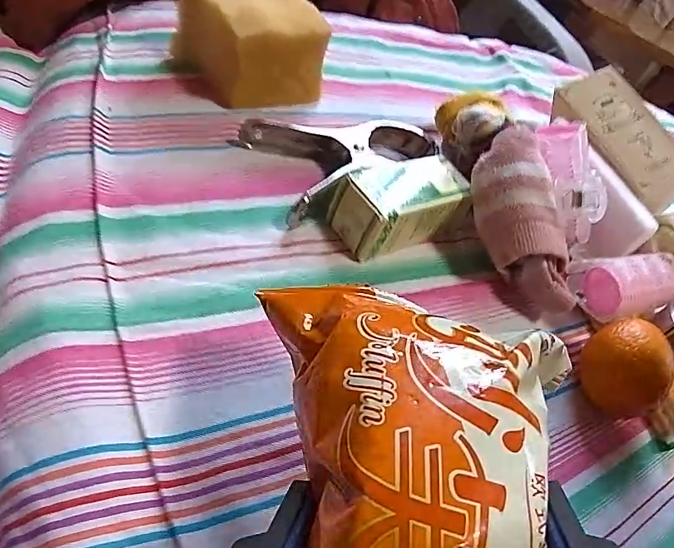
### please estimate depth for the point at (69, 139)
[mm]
It's roughly 228 millimeters from the lens.

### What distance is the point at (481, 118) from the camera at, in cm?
Somewhere near 27.4 centimeters.

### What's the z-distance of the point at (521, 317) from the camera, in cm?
The camera is 25.1 centimeters from the point at (521, 317).

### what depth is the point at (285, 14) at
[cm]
The point at (285, 14) sits about 26.8 centimeters away.

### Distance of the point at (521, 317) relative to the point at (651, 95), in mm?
About 1276 millimeters apart.

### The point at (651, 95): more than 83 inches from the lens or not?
No.

